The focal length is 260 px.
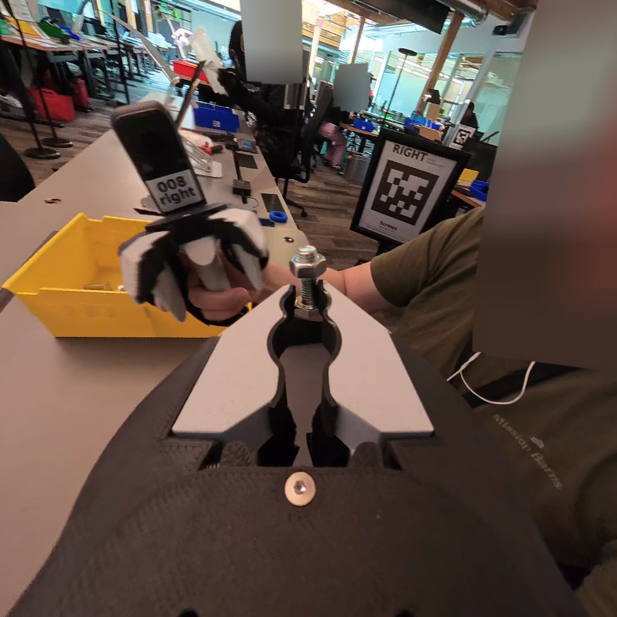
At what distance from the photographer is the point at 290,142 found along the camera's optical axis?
1910 mm

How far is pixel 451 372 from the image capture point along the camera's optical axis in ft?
1.114

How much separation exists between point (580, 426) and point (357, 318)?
0.275 meters

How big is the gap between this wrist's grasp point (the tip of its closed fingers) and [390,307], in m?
0.352

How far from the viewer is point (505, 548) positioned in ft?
0.148

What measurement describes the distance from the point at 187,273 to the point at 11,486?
278 millimetres

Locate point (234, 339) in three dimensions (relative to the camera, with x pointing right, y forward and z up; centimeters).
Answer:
(-2.7, 9.3, -1.1)

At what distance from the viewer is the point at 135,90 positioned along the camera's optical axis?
4.782m

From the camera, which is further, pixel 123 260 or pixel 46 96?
pixel 46 96

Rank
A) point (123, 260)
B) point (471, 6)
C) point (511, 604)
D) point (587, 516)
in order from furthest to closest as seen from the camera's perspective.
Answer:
1. point (471, 6)
2. point (587, 516)
3. point (123, 260)
4. point (511, 604)

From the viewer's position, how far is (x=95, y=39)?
4287 mm

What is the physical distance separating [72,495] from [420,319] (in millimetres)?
461

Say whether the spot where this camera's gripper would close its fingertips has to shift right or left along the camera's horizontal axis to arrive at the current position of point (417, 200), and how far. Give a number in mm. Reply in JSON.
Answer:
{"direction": "right", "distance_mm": 326}

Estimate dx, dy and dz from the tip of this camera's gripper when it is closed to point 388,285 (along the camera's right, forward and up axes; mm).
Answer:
(134, 281, 24)

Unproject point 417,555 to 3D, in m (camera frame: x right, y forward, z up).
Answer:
(0.018, 0.042, -0.040)

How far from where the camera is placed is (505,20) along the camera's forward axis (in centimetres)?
471.5

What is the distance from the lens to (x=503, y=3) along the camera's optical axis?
14.719 ft

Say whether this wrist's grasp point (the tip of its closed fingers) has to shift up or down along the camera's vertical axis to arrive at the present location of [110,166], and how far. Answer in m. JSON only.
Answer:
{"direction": "up", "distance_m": 0.513}

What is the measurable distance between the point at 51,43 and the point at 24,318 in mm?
4509

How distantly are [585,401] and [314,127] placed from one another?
225.5cm

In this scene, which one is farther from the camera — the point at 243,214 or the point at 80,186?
the point at 80,186

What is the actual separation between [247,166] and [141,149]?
4.264 feet

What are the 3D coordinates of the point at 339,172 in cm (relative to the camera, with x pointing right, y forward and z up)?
(52.8, 445.2, 234.6)

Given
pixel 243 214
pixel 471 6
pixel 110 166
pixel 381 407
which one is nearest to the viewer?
pixel 381 407

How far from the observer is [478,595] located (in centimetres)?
3.8

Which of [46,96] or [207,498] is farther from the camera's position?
[46,96]

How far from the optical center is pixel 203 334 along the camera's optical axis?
429mm
